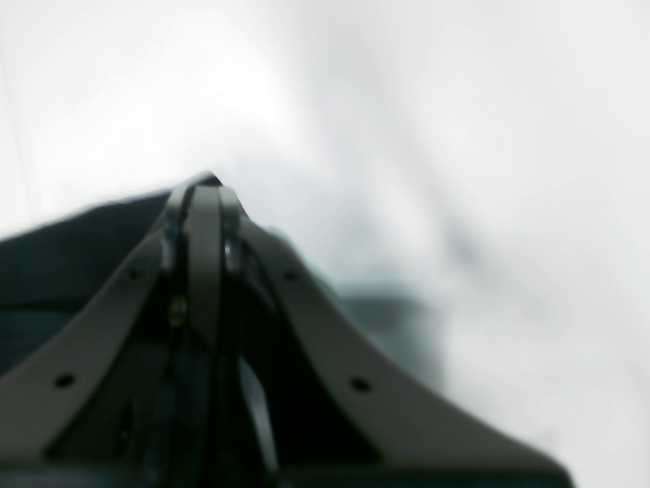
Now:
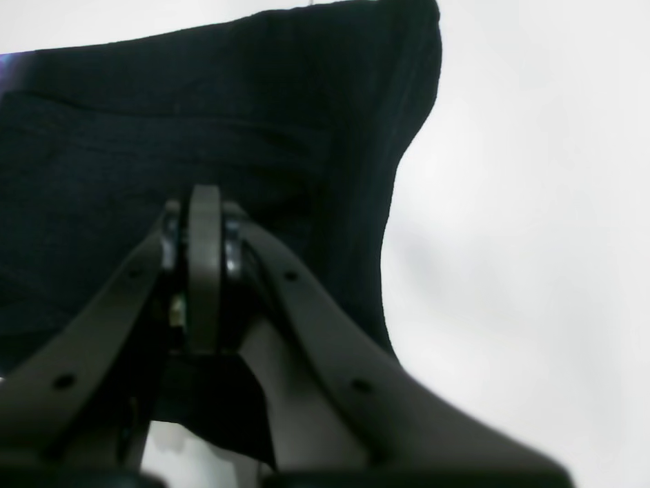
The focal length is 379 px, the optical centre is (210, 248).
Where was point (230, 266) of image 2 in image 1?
moved
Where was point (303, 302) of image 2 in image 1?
on the gripper
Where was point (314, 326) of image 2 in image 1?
on the gripper
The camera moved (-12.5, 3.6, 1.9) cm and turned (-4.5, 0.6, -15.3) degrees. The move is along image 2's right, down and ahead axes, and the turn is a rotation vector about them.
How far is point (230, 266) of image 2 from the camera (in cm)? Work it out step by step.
Same point in image 1: it moved, so can't triangulate
Depth: about 9.5 cm
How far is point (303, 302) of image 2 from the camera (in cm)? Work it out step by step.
Same point in image 1: it moves with the camera, so can't triangulate
Depth: about 7.7 cm
